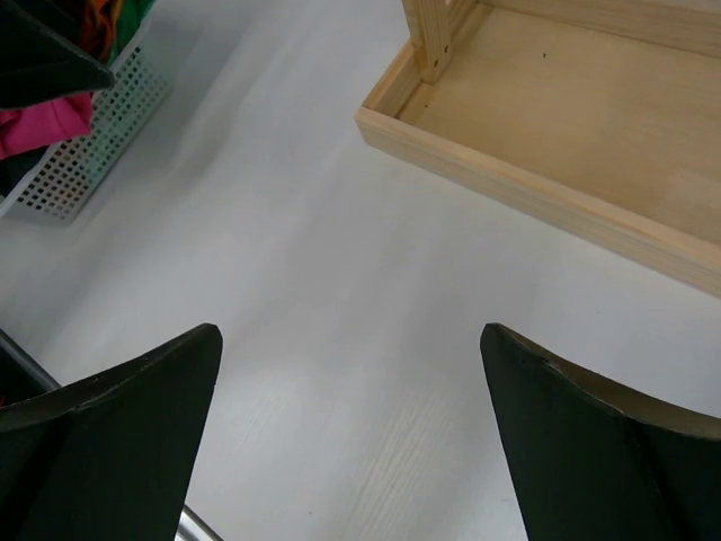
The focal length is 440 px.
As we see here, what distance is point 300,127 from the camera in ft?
1.818

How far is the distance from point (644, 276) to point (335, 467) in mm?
323

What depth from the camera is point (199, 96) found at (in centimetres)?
63.3

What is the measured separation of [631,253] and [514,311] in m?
0.109

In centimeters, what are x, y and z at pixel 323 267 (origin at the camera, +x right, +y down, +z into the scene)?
(-3.9, -0.7, 47.7)

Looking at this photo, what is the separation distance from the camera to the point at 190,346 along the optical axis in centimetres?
12.5

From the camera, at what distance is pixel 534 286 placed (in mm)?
404

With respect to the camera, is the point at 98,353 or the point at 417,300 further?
the point at 98,353

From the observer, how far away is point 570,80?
1.498 feet

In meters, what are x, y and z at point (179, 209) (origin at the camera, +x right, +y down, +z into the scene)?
(-0.235, -0.085, 0.572)

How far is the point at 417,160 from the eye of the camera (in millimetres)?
471

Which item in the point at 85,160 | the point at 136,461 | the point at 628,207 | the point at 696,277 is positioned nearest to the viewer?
the point at 136,461

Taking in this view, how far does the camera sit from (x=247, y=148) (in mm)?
571

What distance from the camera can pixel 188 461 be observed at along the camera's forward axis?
12.5cm

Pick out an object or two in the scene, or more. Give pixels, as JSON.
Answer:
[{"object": "basket", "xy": [88, 141]}]

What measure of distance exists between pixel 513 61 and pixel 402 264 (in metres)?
0.261

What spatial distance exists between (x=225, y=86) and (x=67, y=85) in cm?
34.4
